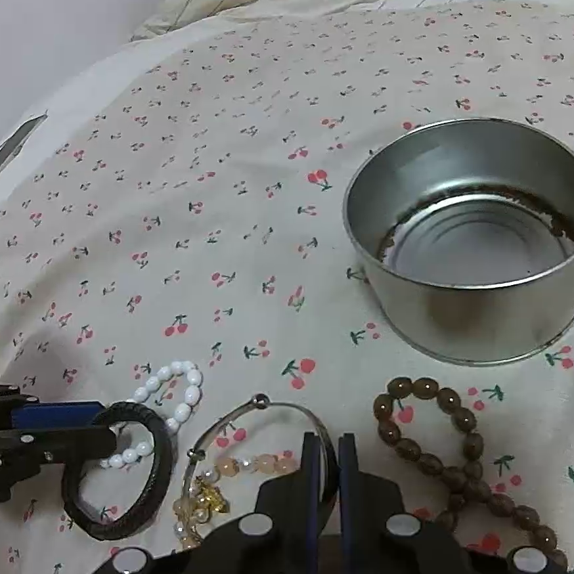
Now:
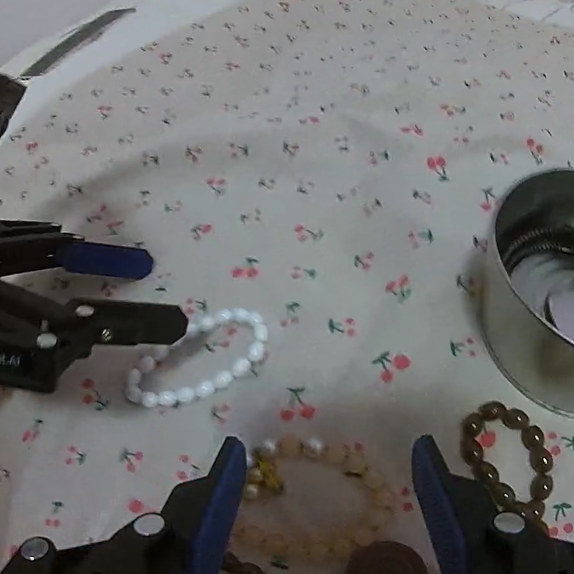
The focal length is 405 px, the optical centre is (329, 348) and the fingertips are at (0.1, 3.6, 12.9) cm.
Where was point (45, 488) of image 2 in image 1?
[46, 556]
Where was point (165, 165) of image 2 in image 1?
[95, 253]
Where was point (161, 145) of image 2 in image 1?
[89, 236]
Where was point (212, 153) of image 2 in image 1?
[130, 231]
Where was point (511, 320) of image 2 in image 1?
[395, 292]
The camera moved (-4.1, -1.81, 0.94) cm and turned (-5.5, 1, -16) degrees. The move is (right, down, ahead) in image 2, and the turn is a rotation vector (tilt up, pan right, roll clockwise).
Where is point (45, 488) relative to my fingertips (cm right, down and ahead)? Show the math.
In image 1: (46, 556)
Lens distortion: too large to triangulate
Estimated depth ≈ 15.0 cm
Right of the camera ≈ -13.6 cm
Down from the camera ≈ 6.7 cm
From the fingertips = (right, down, depth) − fingertips = (-13.6, 6.7, 15.0) − (0.1, 3.6, 12.9) = (-13.7, 3.1, 2.1) cm
Between the fingers? no
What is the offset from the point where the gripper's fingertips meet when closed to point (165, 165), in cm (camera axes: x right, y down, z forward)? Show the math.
In image 1: (95, 253)
Lens distortion: too large to triangulate
Estimated depth ≈ 25.0 cm
Right of the camera ≈ -11.7 cm
Down from the camera ≈ -13.1 cm
From the fingertips = (right, down, depth) − fingertips = (-11.7, -13.1, 25.0) − (0.1, 3.6, 12.9) = (-11.8, -16.7, 12.1) cm
Between the fingers? no
